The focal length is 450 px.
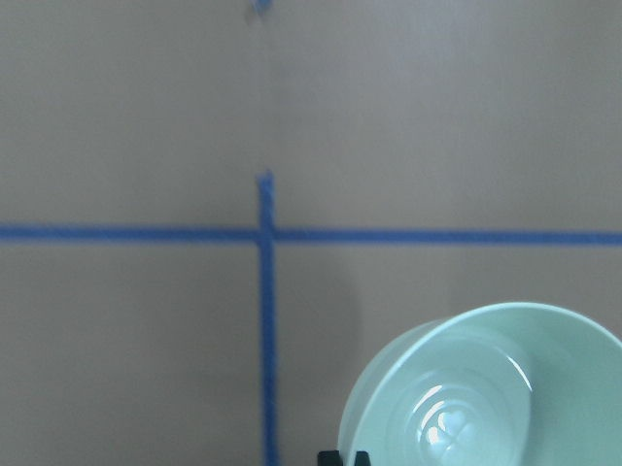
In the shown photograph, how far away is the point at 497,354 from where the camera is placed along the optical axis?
0.23 meters

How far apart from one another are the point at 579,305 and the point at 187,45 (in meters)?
0.31

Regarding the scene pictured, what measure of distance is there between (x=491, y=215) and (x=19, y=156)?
0.984 ft

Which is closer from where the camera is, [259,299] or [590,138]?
[259,299]

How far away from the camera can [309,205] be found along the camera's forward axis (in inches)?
11.39

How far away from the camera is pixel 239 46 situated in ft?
0.97

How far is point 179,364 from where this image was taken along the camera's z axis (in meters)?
0.27

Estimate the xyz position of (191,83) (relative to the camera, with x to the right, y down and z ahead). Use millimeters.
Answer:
(-77, -98, 290)

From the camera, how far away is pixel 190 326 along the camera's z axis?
10.63 inches

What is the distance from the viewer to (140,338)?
0.27 metres

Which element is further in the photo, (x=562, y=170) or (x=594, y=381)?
(x=562, y=170)

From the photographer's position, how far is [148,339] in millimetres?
266

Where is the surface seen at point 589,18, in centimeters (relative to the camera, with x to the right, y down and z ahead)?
(20.9, -16.3, 33.8)

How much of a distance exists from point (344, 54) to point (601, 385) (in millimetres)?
242

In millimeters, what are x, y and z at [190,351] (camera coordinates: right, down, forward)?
(-72, 69, 268)

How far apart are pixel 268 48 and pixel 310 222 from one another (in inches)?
4.73

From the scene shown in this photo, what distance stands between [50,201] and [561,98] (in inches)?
13.71

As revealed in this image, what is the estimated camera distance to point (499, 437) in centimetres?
22.9

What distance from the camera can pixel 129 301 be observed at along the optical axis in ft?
0.88

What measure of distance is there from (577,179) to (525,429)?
0.18m

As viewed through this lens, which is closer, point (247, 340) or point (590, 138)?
point (247, 340)

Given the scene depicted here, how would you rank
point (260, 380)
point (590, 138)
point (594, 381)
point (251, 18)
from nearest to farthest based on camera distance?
point (594, 381) → point (260, 380) → point (251, 18) → point (590, 138)

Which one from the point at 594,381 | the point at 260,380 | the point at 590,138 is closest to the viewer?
the point at 594,381
